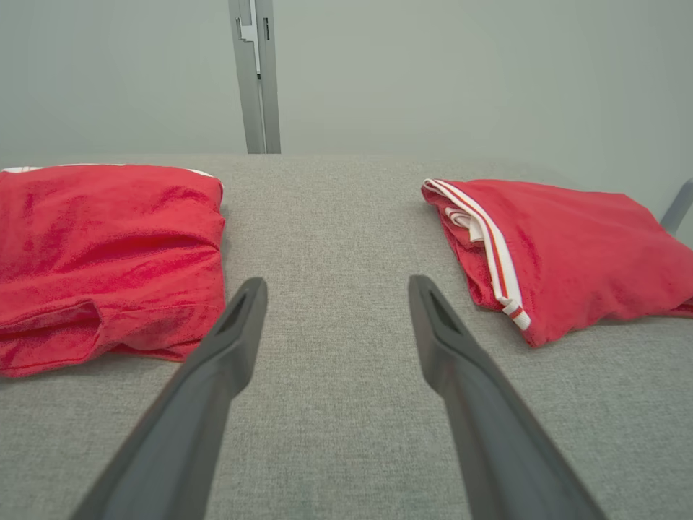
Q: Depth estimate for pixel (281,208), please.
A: 32.2 centimeters
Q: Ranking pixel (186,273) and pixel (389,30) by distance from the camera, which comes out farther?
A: Pixel (389,30)
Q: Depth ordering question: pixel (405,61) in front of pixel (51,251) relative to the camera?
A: No
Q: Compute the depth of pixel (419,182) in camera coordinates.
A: 38.7 centimeters
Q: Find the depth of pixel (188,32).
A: 59.7 centimeters
